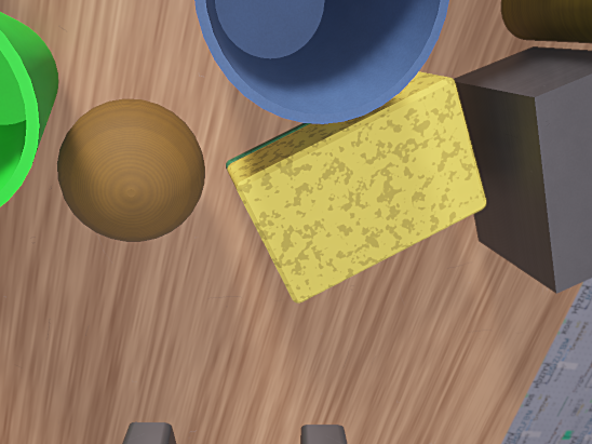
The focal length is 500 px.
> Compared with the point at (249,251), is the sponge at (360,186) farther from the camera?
nope
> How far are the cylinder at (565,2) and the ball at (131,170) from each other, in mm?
Looks like 184 millimetres.
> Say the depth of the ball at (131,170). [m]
Approximately 0.17 metres.
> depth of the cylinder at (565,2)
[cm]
It's roughly 21 centimetres from the lens.
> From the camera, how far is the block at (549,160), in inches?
The depth is 8 inches.
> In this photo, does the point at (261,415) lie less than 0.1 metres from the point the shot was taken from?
nope
